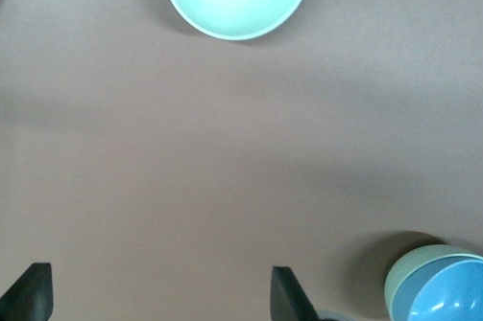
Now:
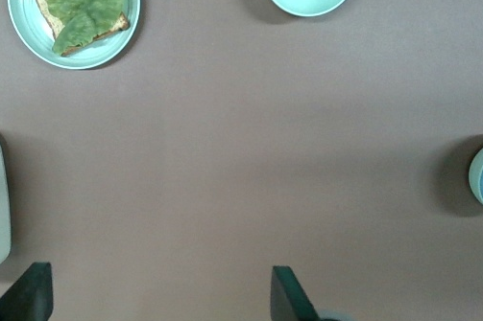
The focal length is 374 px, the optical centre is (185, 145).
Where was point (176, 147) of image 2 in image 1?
[28, 165]
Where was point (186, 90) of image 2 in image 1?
[50, 96]
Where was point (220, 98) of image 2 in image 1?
[94, 116]
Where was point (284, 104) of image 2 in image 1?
[178, 143]
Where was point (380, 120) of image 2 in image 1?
[297, 188]
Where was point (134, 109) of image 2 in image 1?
out of view
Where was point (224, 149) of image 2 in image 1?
[90, 182]
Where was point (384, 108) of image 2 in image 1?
[305, 175]
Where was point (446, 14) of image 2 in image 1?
[412, 74]
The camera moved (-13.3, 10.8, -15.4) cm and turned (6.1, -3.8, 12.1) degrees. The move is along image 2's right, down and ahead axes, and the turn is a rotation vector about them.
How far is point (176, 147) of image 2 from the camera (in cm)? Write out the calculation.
Same point in image 1: (28, 165)
Lens distortion: small
Corrected for the turn = (28, 165) rotated by (-6.1, 3.8, -12.1) degrees = (66, 234)
Disparity in x = 66 - 176 = -110 px
Pixels from centre = 66 - 185 = -119 px
Depth = (focal length × move right - pixels from centre × move ahead) / disparity = (374 × (-13.3) - (-119) × (-15.4)) / (-110) = (-4974.2 - 1832.6) / (-110) = -6806.8 / (-110) = 61.9 cm
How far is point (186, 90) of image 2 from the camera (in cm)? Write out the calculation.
Same point in image 1: (50, 96)
Lens distortion: small
Corrected for the turn = (50, 96) rotated by (-6.1, 3.8, -12.1) degrees = (75, 162)
Disparity in x = 75 - 186 = -111 px
Pixels from centre = 75 - 185 = -110 px
Depth = (focal length × move right - pixels from centre × move ahead) / disparity = (374 × (-13.3) - (-110) × (-15.4)) / (-111) = (-4974.2 - 1694) / (-111) = -6668.2 / (-111) = 60.1 cm
